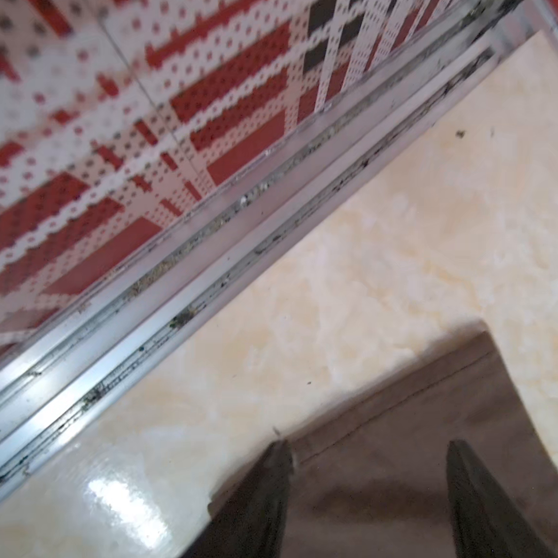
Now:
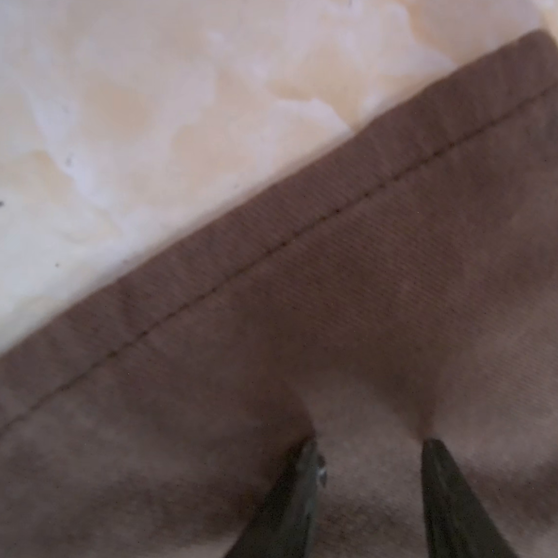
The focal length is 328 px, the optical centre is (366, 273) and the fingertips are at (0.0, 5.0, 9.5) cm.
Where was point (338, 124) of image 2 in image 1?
[414, 356]
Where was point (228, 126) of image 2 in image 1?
[379, 357]
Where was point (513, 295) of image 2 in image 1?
[478, 424]
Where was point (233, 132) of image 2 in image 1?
[381, 359]
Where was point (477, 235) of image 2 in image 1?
[464, 400]
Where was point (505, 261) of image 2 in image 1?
[475, 409]
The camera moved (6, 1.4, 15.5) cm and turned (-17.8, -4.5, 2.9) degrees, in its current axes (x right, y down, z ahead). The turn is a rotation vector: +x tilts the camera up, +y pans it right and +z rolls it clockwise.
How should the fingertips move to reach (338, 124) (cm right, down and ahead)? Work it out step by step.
Match in image 1: (414, 356)
Lens distortion: small, but non-square pixels can throw off triangulation
Depth by eye ≈ 8.0 cm
Right of the camera ≈ -0.7 cm
Down from the camera ≈ -3.4 cm
Offset = (right, down, depth) - fingertips = (-0.7, -3.4, 8.0) - (0.0, 5.0, 9.5) = (-0.7, -8.4, -1.5) cm
Between the fingers? no
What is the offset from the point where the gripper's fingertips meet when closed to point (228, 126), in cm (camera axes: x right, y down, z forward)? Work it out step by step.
Match in image 1: (379, 357)
Lens distortion: small
Corrected for the turn = (379, 357) rotated by (17.8, 4.5, -2.9) degrees = (406, 252)
Disparity in x = 406 - 228 = 178 px
Pixels from centre = 406 - 366 = 40 px
Depth = (focal length × move right - pixels from centre × move ahead) / disparity = (328 × 6 - 40 × 15.5) / 178 = (1968 - 620) / 178 = 1348 / 178 = 7.6 cm
Right of the camera ≈ -3.2 cm
Down from the camera ≈ -3.2 cm
Offset = (right, down, depth) - fingertips = (-3.2, -3.2, 7.6) - (0.0, 5.0, 9.5) = (-3.2, -8.2, -1.9) cm
Between the fingers? no
